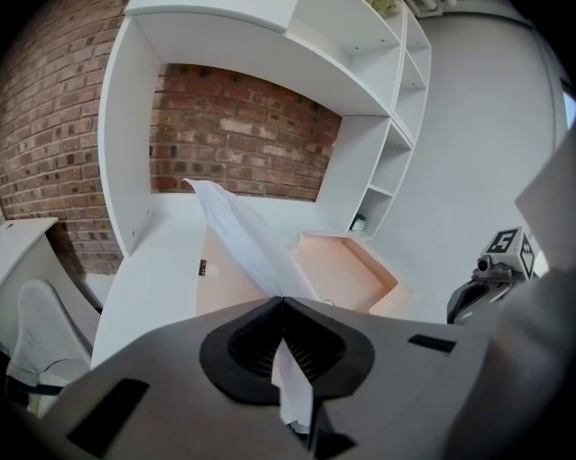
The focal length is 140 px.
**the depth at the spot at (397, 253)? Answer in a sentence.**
The spot at (397, 253) sits about 60.9 centimeters away.

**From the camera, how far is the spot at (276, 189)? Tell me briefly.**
About 65.5 centimeters.

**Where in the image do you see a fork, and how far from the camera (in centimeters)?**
There isn't a fork in this view.

